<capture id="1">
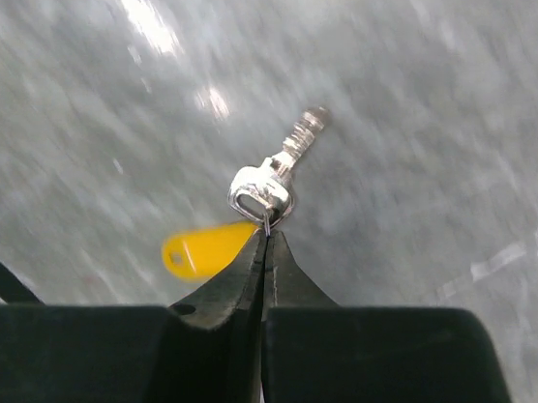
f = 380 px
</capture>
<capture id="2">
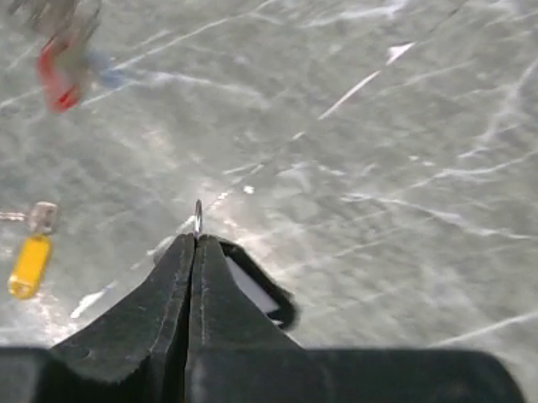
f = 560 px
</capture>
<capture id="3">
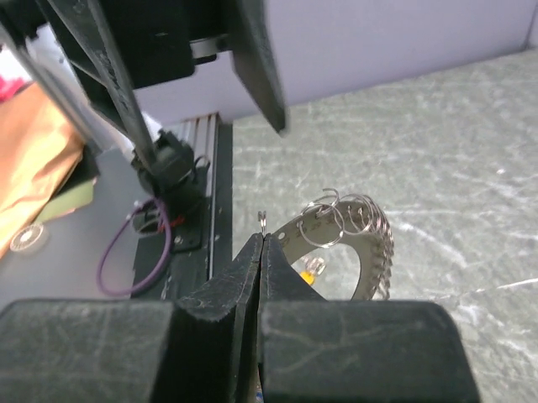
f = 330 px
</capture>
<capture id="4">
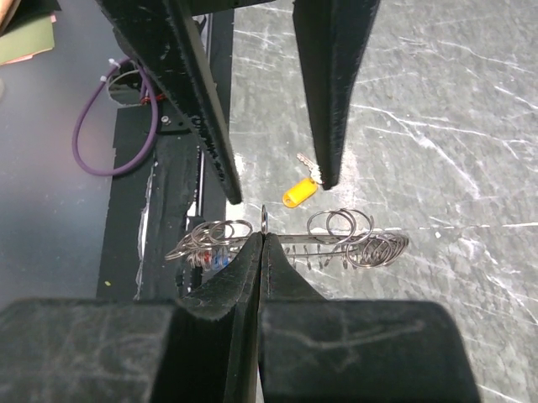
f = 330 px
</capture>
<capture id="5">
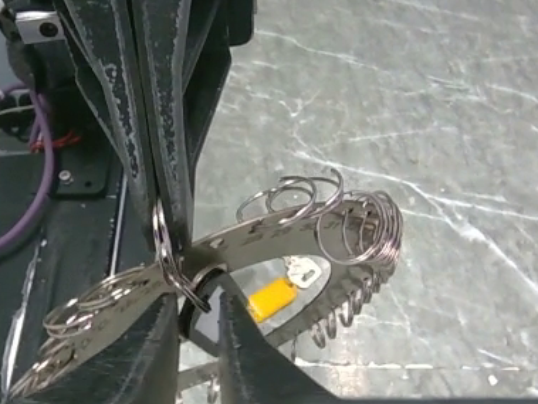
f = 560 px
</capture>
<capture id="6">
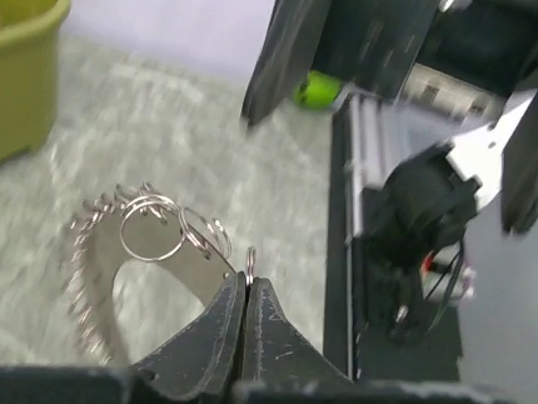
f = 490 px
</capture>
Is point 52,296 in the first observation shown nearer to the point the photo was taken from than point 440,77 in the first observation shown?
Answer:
no
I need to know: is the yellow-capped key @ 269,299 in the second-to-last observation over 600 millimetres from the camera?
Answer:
no
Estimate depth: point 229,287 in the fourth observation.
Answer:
The camera is 86 millimetres from point 229,287 in the fourth observation.
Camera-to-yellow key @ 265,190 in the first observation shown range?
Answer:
146 millimetres from the camera.
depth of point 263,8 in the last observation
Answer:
Looks like 673 millimetres.
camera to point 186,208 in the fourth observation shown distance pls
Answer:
It's 424 millimetres away.
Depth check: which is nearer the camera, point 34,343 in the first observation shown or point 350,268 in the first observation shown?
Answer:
It looks like point 34,343 in the first observation shown is nearer.
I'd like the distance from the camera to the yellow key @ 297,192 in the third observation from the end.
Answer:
About 414 millimetres.
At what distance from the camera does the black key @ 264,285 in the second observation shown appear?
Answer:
Approximately 389 millimetres.
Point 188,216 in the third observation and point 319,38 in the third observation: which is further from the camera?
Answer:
That's point 319,38 in the third observation.
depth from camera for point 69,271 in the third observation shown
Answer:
556 millimetres, roughly.
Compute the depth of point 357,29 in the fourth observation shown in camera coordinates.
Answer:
It's about 93 millimetres away.
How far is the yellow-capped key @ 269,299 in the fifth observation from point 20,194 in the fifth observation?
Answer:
Best guess: 246 millimetres.
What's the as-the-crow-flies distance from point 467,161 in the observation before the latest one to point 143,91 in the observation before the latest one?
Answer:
Around 433 millimetres, point to point.
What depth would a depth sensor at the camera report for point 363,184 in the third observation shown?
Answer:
Its depth is about 549 millimetres.
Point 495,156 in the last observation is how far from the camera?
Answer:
Somewhere near 452 millimetres.
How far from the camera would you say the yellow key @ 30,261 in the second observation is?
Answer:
It's about 394 millimetres away.
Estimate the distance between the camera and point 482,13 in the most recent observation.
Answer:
About 189 millimetres from the camera.
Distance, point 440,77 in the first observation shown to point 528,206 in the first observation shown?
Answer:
Best guess: 61 millimetres.
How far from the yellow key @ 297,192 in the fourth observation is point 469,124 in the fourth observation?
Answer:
Estimated: 244 millimetres.
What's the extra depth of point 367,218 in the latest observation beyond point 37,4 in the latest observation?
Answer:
My estimate is 112 millimetres.
